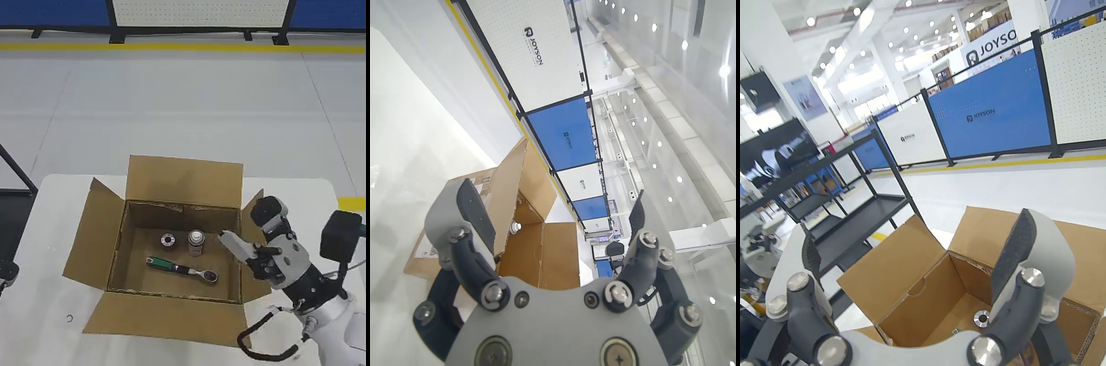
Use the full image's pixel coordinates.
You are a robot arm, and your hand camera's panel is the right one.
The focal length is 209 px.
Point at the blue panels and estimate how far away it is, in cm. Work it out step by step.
Position in the image: (990, 107)
Opposite edges: (980, 73), (996, 154)
Size in pixels = sqrt((996 - 980)^2 + (154 - 73)^2) = 83 px
Physical size ≈ 99.6 cm
Depth = focal length * physical size / size in pixels = 209 * 99.6 / 83 = 250.8 cm
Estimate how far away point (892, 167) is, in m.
0.969
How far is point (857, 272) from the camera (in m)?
0.427
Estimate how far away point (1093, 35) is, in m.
1.471
